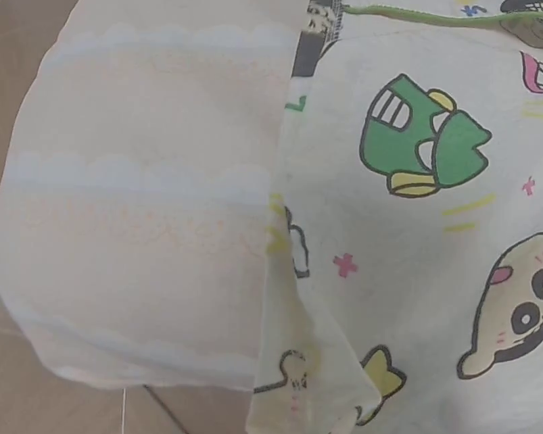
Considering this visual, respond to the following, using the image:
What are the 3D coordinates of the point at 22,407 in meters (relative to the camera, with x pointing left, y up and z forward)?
(0.491, -0.347, 0.541)

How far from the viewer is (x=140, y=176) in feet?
0.466

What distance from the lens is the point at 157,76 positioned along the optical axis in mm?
158

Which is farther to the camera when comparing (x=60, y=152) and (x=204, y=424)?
(x=204, y=424)

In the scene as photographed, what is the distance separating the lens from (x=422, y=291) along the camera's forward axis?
0.359ft

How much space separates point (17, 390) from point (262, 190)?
0.730m

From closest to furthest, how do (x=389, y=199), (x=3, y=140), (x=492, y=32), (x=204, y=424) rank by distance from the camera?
(x=389, y=199), (x=492, y=32), (x=204, y=424), (x=3, y=140)

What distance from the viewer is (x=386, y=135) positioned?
0.122 meters

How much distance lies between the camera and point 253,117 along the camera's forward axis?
144 millimetres

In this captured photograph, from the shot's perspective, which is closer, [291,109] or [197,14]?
[291,109]

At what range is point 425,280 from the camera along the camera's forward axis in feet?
0.362

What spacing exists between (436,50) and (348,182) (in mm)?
73

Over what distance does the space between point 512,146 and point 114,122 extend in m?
0.166

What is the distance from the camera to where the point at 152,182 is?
0.461ft

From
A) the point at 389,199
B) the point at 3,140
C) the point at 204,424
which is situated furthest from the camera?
the point at 3,140

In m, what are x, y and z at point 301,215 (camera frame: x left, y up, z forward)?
(-0.010, 0.000, 0.118)

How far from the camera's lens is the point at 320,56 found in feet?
0.445

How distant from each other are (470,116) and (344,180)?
0.183 feet

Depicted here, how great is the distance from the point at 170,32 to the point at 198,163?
3.21 inches

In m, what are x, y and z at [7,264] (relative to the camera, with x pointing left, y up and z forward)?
(0.137, -0.020, 0.158)

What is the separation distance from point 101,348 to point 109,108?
0.369 ft

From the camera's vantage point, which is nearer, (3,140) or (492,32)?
(492,32)

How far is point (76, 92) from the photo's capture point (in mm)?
166
